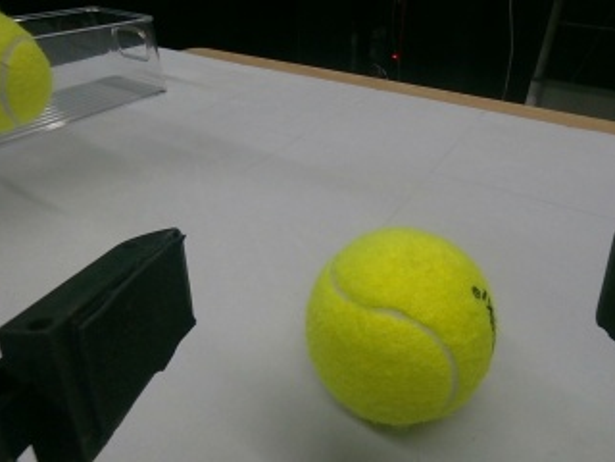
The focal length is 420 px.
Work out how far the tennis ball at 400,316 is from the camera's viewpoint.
Approximately 0.117 m.

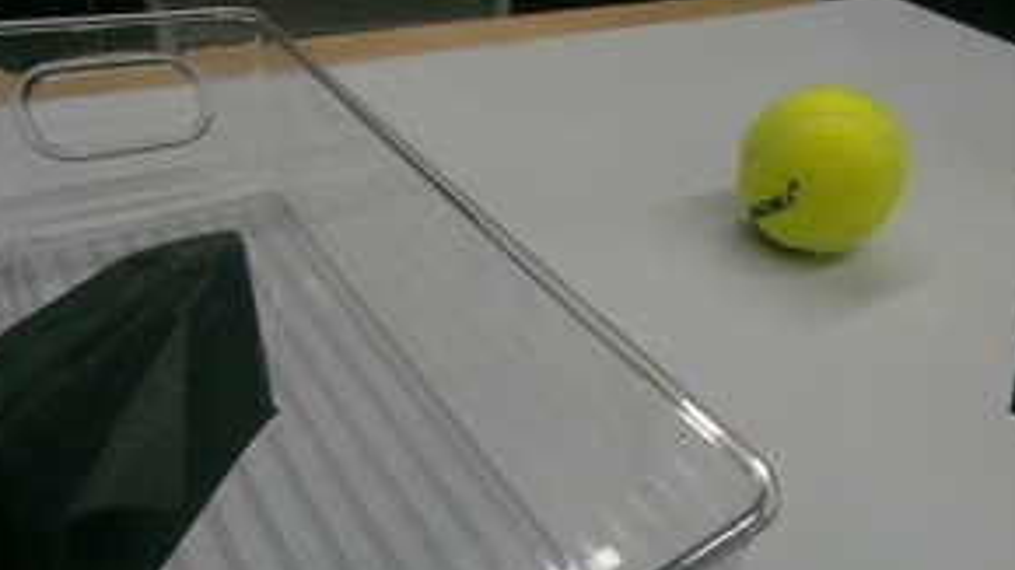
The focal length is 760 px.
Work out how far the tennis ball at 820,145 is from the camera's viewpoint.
Approximately 0.284 m.

